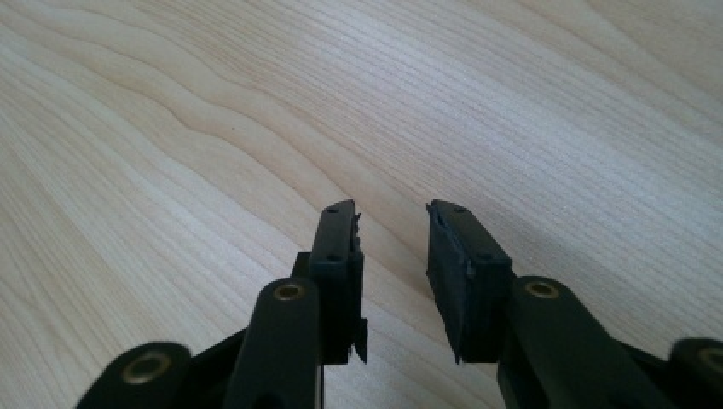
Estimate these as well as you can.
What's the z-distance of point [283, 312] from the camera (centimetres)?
6.5
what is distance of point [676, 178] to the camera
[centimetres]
12.1
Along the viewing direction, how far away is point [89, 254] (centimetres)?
16.5
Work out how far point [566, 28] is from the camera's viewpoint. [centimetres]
13.8
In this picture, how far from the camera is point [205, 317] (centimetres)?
14.6
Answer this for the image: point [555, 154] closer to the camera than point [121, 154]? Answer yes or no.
yes
